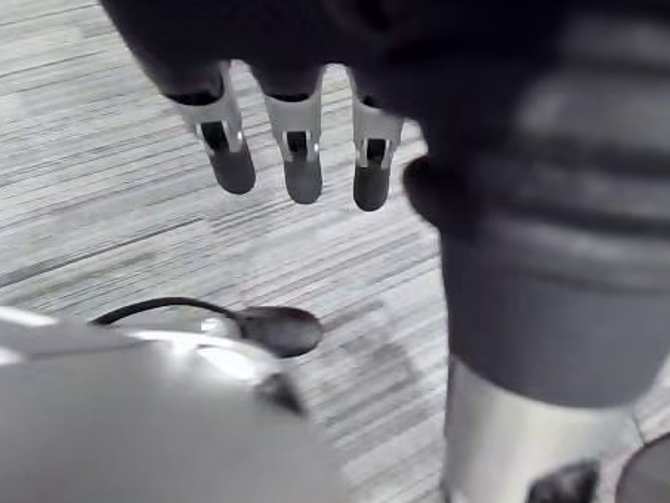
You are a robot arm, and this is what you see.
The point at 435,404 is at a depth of 57.8 centimeters.
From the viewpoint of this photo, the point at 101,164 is 53.9 centimeters away.
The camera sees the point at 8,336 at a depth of 17.3 centimeters.
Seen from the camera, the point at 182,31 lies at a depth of 7.4 centimeters.
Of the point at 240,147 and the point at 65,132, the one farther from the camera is the point at 65,132.
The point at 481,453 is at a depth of 7.3 centimeters.
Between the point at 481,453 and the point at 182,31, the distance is 8.4 centimeters.
